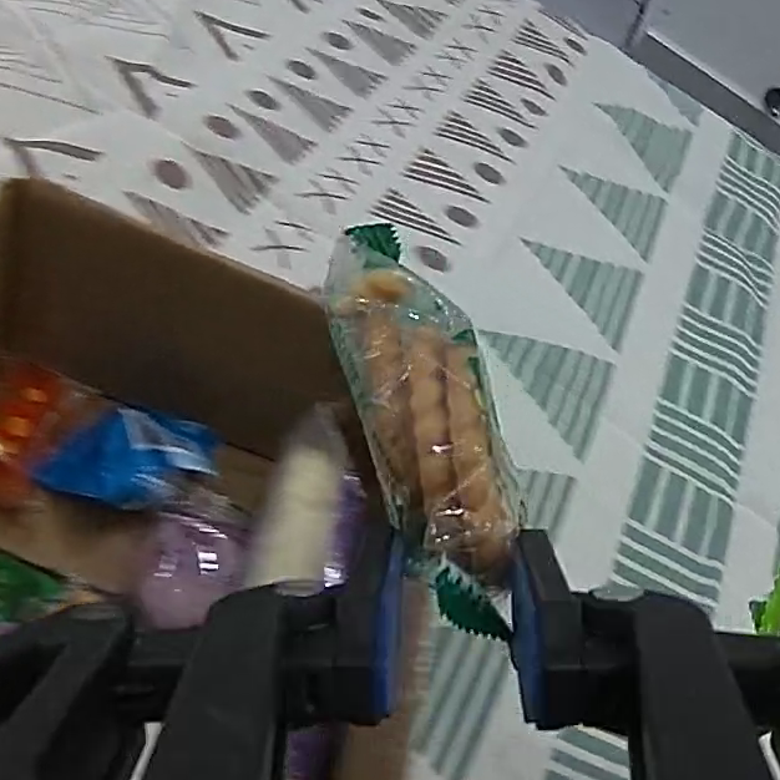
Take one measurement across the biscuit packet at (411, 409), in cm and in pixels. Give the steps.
Actual size: about 2.2 cm
Edge pixels: (363, 426), (487, 384)
Size in the image = sqrt((487 - 363)^2 + (426 - 384)^2) = 131 px
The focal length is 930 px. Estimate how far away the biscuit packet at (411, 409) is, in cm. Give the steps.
Distance = focal length * actual size / size in the image = 930 * 2.2 / 131 = 15.6 cm
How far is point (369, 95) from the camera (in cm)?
50.7
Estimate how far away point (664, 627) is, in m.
0.095
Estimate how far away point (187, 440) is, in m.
0.290
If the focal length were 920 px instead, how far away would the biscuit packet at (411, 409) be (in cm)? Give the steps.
Distance = focal length * actual size / size in the image = 920 * 2.2 / 131 = 15.5 cm
